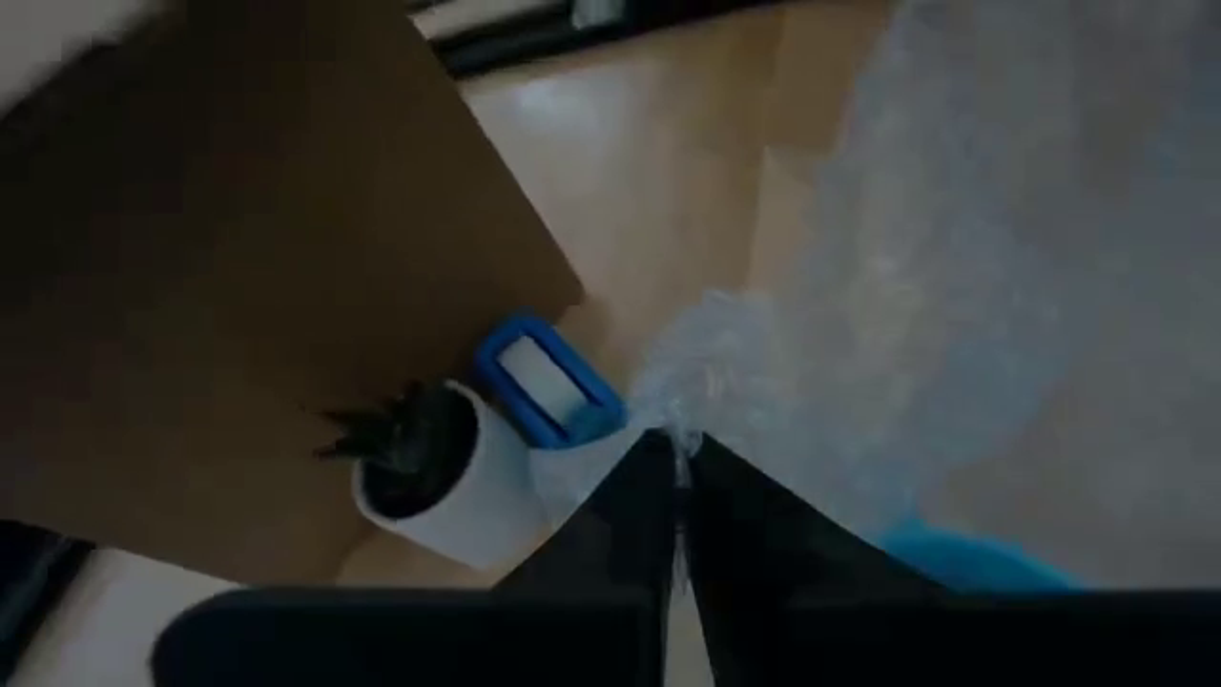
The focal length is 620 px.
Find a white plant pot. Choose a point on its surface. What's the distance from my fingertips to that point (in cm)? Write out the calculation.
Where the fingertips would meet: at (672, 457), depth: about 11.0 cm
White plant pot: at (485, 521), depth: about 29.4 cm
Ahead = object depth - fingertip depth = 29.4 - 11.0 = 18.4 cm
Right of the fingertips: about -7.2 cm
Down from the fingertips: about 6.3 cm
Distance = sqrt(ahead^2 + right^2 + down^2) = sqrt(18.4^2 + (-7.2)^2 + 6.3^2) = 20.7 cm
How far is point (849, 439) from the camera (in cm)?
29.2
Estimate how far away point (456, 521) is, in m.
0.282
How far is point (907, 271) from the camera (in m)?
0.331
